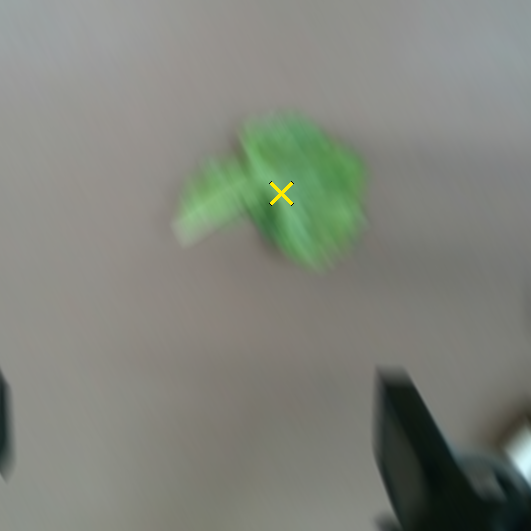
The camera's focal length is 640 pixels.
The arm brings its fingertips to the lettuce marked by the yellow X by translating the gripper 0.05 m to the right, 0.01 m up and 0.38 m forward.
